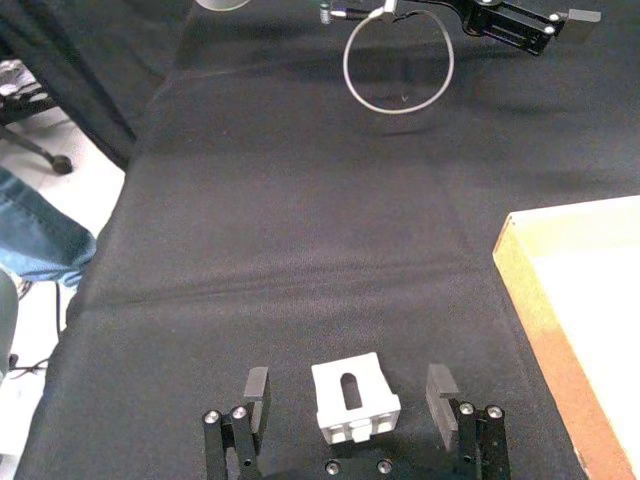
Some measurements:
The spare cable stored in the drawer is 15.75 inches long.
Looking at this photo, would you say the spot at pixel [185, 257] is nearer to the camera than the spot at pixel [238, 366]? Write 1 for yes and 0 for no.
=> 0
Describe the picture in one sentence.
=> A black gripper is near a small white plastic part on a dark cloth-covered table, with a shallow box at right and another robot arm with a looped cable at the top.
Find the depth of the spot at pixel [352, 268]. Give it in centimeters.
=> Its depth is about 25.2cm.
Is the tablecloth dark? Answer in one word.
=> Yes
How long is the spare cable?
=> 15.75 inches
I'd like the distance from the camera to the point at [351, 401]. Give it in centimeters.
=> The point at [351, 401] sits about 20.2cm away.
